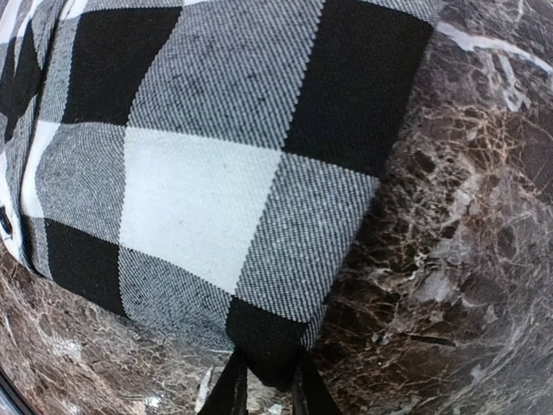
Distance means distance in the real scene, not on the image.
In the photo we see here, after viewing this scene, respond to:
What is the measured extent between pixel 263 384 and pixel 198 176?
0.07 m

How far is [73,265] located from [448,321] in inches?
5.10

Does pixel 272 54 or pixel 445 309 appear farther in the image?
pixel 445 309

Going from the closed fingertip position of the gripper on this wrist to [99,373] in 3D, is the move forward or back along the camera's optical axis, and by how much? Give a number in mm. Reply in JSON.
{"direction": "forward", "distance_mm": 35}

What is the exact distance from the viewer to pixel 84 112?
7.5 cm

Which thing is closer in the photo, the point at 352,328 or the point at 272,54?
the point at 272,54

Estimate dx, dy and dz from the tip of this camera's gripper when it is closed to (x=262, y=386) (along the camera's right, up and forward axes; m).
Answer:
(-0.003, -0.017, 0.006)

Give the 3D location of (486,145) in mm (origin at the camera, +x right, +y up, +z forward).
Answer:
(69, 20, 75)

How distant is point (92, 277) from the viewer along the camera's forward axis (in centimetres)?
8.7

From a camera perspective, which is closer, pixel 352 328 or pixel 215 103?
pixel 215 103

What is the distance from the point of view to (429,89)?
0.08 m

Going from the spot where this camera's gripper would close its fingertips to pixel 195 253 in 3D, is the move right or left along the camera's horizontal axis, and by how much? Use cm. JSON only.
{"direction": "left", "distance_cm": 1.9}

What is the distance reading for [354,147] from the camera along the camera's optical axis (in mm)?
62

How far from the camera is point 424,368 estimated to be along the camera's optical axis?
8.2 cm

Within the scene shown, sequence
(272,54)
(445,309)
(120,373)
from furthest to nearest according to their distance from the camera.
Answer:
(120,373), (445,309), (272,54)

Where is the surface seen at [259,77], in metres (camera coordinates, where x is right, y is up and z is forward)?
(-0.002, 0.028, 0.060)

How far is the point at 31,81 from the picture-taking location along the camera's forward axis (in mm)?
78

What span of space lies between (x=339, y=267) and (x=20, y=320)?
0.23m

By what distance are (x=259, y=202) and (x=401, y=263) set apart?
1.97 inches

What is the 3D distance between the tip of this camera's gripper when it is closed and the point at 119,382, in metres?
0.09

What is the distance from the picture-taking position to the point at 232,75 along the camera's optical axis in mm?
61

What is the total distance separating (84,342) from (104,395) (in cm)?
3.5

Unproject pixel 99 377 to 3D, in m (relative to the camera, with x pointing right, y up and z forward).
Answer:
(-0.095, -0.095, 0.129)

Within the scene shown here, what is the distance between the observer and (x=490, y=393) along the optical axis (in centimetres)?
7.4

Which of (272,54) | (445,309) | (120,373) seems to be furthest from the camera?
(120,373)

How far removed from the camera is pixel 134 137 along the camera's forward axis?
0.228 ft

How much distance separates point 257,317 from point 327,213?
34 millimetres
